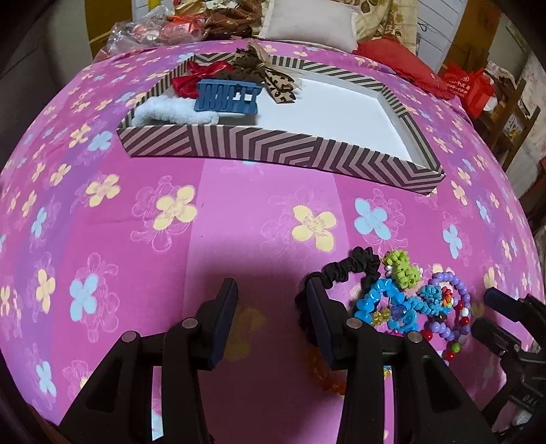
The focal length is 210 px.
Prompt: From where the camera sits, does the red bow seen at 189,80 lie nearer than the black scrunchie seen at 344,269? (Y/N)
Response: N

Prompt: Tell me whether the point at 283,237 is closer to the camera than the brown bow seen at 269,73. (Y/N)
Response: Y

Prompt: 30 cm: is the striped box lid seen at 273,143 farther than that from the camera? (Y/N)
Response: N

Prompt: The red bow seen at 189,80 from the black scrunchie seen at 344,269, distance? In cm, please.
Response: 28.8

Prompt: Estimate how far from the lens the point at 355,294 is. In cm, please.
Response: 13.3

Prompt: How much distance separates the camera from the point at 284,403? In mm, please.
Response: 95

